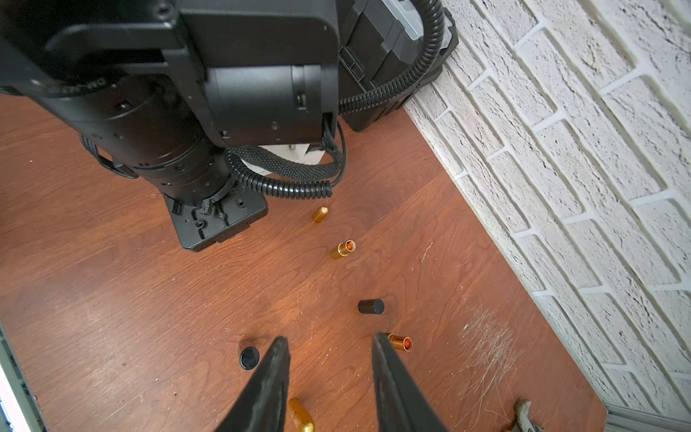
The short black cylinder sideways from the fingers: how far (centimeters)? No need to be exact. 5 cm right
